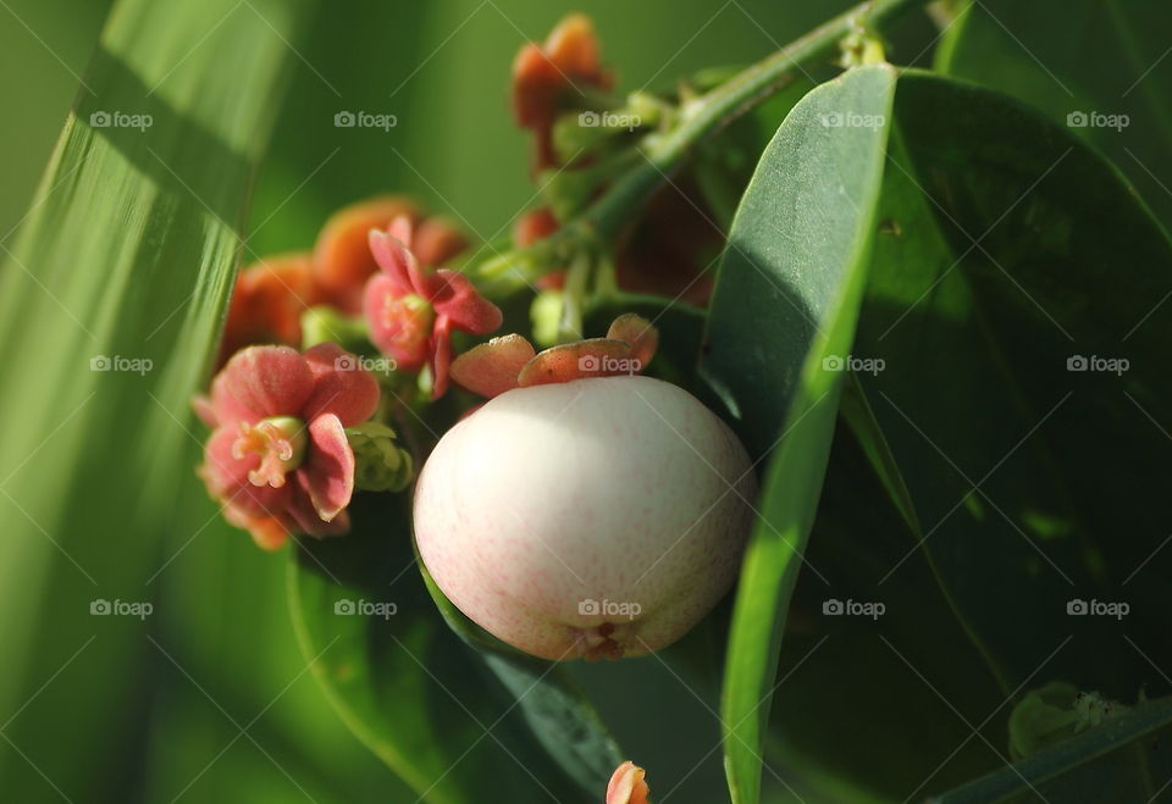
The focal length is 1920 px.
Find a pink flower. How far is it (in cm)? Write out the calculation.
Position in the image: (286, 438)
Opposite edges: (264, 545), (308, 350)
Apparent size = √((308 − 264)² + (545 − 350)²) = 200 px
Real size ≈ 1.0 cm
Distance from the camera = focal length × real size / apparent size = 1920 × 1.0 / 200 = 9.6 cm
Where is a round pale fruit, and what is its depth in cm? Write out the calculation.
Position in the image: (586, 515)
Opposite edges: (415, 532), (752, 498)
Apparent size = √((752 − 415)² + (532 − 498)²) = 339 px
Real size ≈ 1.5 cm
Distance from the camera = focal length × real size / apparent size = 1920 × 1.5 / 339 = 8.5 cm
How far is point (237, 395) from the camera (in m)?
0.096
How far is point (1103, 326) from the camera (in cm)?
9.4
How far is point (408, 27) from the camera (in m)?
0.141
